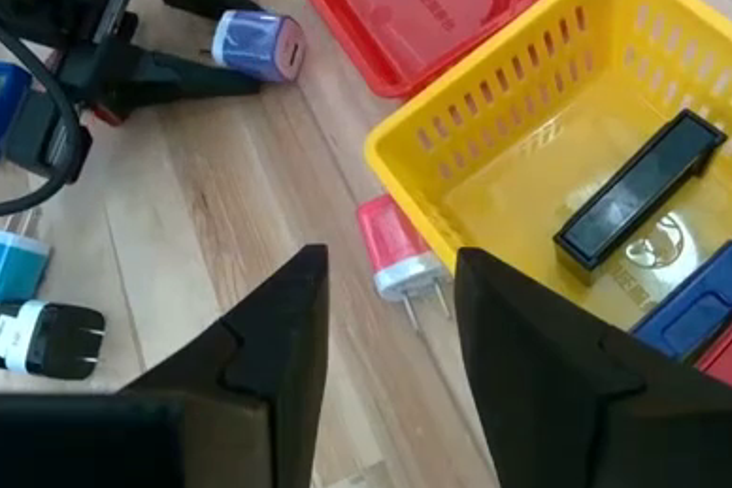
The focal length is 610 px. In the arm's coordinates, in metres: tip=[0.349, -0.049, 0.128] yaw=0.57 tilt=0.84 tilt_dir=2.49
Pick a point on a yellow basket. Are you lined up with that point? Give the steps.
Yellow basket: at (493, 155)
Spot straight below the gripper: (495, 358)
Offset right in the image ≈ 0.007 m
Offset up in the image ≈ 0.078 m
Image right, in the arm's axes = (cos(yaw), sin(yaw)) = (cos(0.57), sin(0.57)) = (0.842, 0.540)
Image up, in the arm's axes = (-sin(yaw), cos(yaw)) = (-0.540, 0.842)
Move = offset right × image right + offset up × image up = 0.007 × (0.842, 0.540) + 0.078 × (-0.540, 0.842) = (-0.036, 0.069) m
Target = tip + move = (0.349, -0.049) + (-0.036, 0.069) = (0.313, 0.020) m
Length of the move = √((-0.036)² + 0.069²) = 0.078 m
Lined up (within 0.02 m)? 0.078 ≥ 0.02, so no
